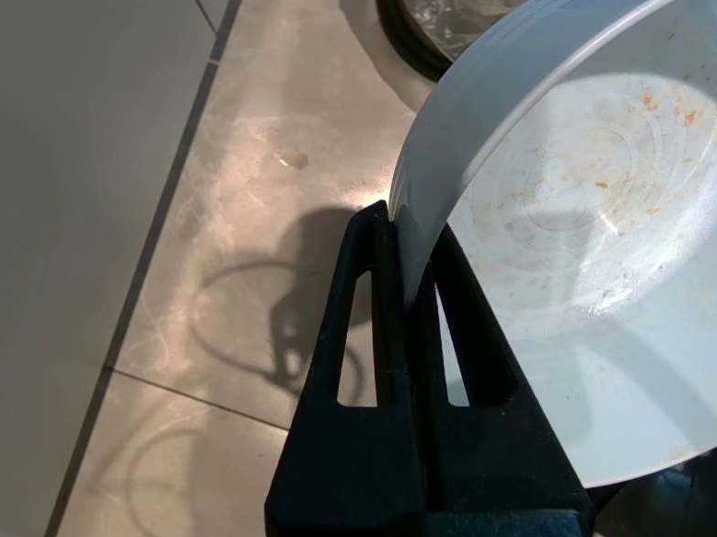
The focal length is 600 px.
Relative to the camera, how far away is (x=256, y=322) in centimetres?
64.0

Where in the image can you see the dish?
(639, 218)

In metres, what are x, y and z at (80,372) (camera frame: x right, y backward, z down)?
(-0.223, -0.475, 0.084)

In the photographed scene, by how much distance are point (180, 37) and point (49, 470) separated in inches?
14.19

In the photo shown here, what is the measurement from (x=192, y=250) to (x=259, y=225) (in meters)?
0.07

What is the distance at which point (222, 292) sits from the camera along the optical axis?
636mm

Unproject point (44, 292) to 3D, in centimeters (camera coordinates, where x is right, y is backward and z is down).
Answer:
(-19.5, -36.6, 1.5)

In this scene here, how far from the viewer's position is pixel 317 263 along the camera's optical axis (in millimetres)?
641

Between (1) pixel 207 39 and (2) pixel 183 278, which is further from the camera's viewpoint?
(2) pixel 183 278

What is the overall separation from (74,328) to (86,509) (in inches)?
12.17

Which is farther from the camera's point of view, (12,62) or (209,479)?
(209,479)

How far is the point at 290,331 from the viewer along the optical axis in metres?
0.64

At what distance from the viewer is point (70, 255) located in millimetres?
384

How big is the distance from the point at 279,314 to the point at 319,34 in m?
0.30

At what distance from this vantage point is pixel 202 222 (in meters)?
0.63

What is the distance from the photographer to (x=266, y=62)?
63.1 centimetres

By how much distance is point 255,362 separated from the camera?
64.2cm

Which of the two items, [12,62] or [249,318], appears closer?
[12,62]
